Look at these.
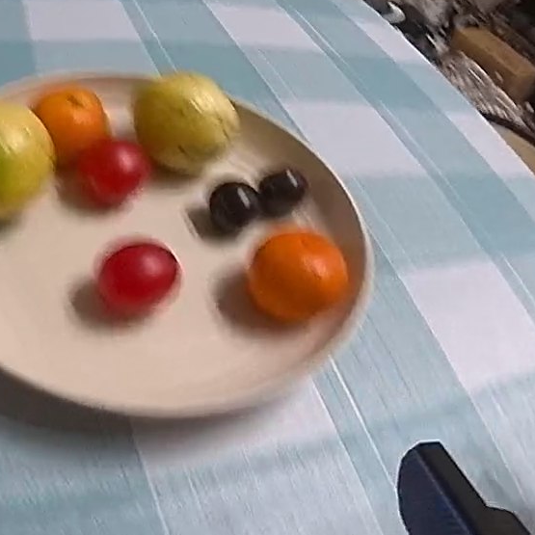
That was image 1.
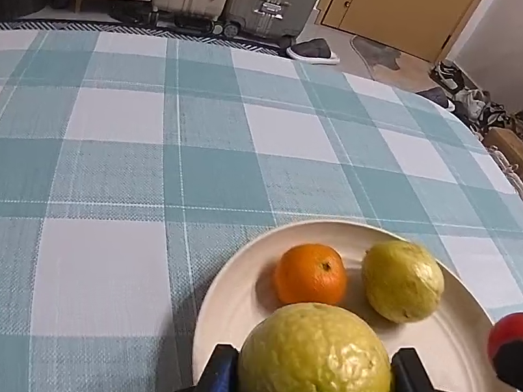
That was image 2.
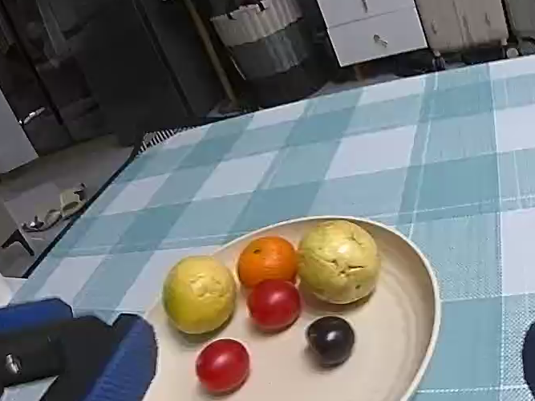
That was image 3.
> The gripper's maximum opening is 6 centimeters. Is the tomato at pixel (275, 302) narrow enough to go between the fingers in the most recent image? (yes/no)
Yes.
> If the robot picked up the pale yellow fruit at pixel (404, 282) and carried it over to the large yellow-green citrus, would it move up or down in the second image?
Down.
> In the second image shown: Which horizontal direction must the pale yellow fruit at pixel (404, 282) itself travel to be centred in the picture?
Left.
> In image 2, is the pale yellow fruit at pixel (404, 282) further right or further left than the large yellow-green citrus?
Right.
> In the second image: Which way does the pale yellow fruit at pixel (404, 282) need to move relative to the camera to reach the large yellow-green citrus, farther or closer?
Closer.
